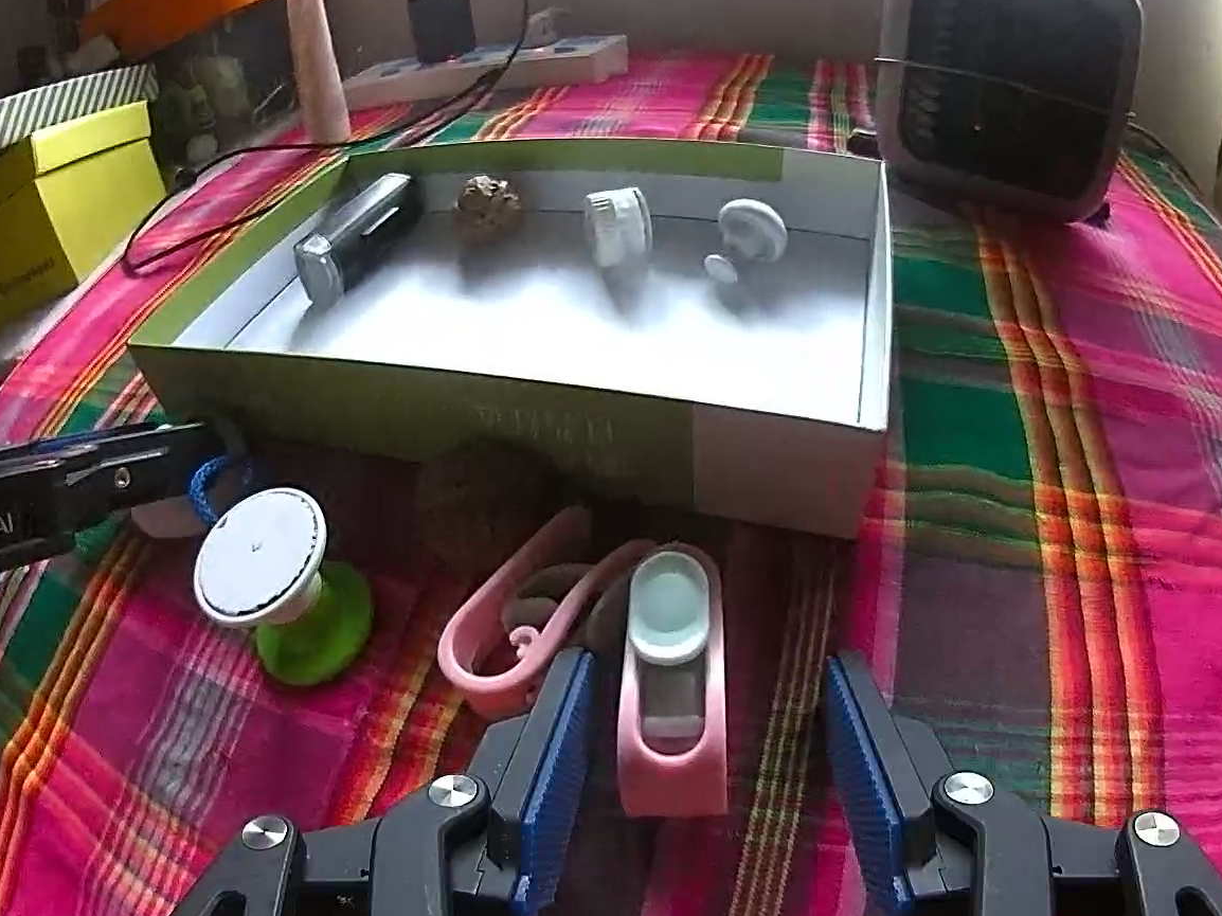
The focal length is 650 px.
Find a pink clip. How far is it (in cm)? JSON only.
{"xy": [675, 659], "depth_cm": 10.8}
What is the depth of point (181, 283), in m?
0.25
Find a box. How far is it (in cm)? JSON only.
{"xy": [716, 366], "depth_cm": 18.4}
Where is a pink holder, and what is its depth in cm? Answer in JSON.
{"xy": [668, 778], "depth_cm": 9.8}
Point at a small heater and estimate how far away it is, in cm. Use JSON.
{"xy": [1010, 52], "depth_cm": 20.2}
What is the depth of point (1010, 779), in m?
0.11
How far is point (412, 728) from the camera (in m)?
0.12
